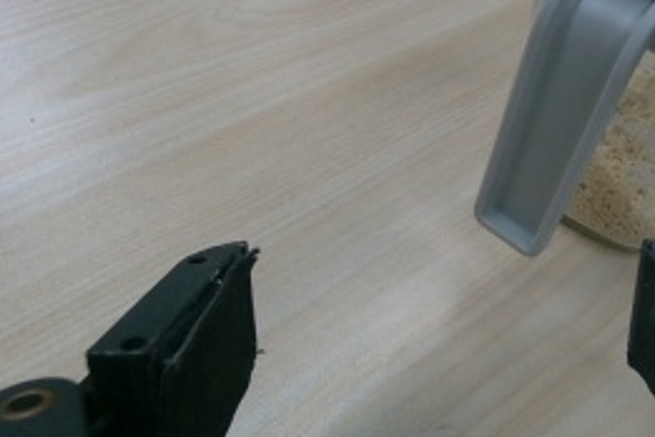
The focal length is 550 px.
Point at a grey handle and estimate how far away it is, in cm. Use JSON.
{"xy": [606, 8], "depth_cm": 11.0}
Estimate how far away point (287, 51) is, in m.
0.23
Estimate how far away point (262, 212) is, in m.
0.18
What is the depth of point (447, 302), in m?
0.16
